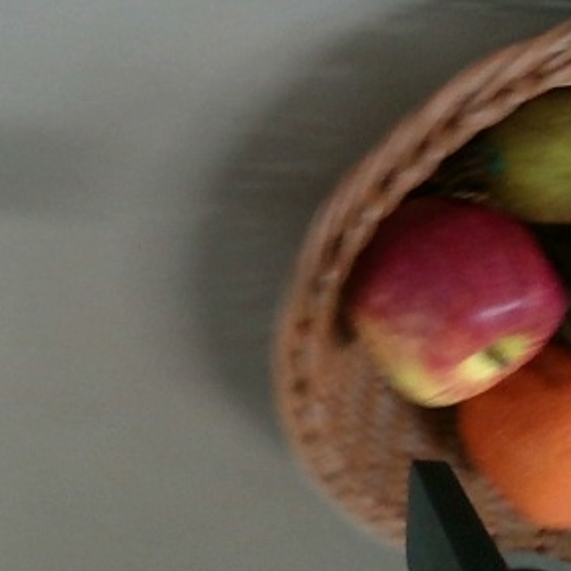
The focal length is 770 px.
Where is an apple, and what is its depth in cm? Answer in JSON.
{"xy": [455, 302], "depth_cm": 25.0}
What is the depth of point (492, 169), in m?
0.26
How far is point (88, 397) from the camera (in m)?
0.35
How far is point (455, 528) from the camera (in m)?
0.12
